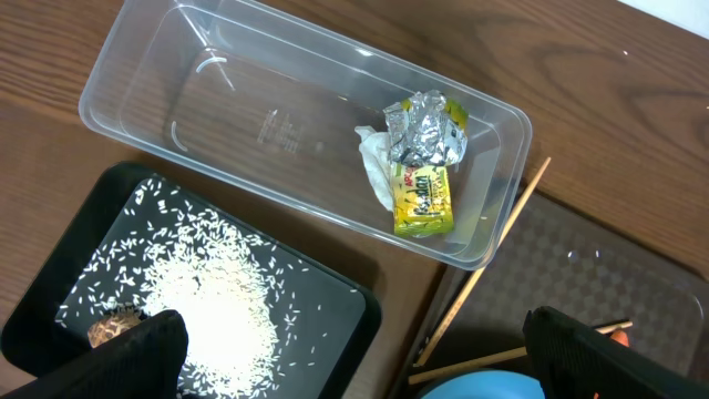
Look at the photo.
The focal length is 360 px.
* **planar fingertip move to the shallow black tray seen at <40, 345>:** 10.9 in to the left, 7.1 in down.
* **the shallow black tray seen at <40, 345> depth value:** 12.3 in.
